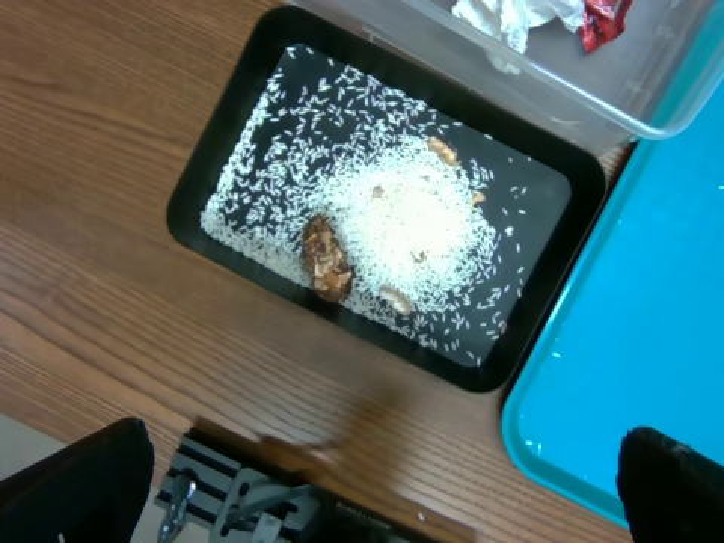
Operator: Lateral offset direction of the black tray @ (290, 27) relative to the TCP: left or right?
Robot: left
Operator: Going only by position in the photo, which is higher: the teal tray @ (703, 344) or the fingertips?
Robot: the teal tray @ (703, 344)
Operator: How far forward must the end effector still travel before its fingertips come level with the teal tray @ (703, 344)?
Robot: approx. 24.0cm
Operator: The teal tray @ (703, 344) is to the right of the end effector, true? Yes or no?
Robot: yes
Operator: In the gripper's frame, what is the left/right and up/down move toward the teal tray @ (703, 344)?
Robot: right by 24.2cm and down by 14.1cm
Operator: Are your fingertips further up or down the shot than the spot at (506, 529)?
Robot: up
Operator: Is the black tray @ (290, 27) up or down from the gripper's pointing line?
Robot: up
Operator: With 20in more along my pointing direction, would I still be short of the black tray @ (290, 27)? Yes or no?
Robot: no
